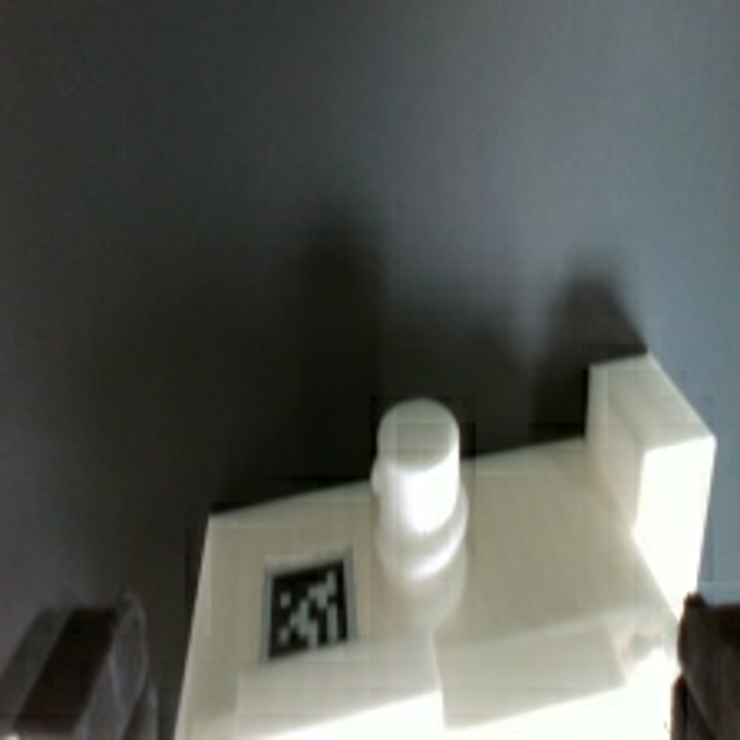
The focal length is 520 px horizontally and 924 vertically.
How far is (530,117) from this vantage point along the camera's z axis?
5.73 inches

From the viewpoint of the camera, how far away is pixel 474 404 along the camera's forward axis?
16.5 cm

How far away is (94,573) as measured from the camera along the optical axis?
0.532ft

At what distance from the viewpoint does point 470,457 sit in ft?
0.56

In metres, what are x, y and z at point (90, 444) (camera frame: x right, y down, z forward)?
(-0.082, 0.013, 0.152)

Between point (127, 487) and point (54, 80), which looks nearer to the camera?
point (54, 80)

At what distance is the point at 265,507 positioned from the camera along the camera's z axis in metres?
0.16

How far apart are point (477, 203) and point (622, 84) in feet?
0.14

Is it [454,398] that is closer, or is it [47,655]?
[47,655]

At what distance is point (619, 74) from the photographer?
146mm

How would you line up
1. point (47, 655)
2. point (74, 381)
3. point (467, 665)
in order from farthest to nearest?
point (74, 381) > point (467, 665) > point (47, 655)

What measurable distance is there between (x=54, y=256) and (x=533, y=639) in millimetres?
134

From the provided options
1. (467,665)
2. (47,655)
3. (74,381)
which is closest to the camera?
(47,655)

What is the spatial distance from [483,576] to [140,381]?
0.331ft

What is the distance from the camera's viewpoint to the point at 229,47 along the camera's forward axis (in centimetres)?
13.1

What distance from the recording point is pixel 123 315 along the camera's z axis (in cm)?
14.4

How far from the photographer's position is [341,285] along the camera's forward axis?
0.15m

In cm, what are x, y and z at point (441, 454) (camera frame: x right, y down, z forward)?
(1.6, 1.2, 12.4)

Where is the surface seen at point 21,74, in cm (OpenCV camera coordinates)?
(-8.6, -4.0, 12.7)

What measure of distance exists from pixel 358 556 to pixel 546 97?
8.9 centimetres

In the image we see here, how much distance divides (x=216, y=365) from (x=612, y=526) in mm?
116

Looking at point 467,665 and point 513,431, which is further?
point 513,431

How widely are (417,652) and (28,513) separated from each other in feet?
0.39
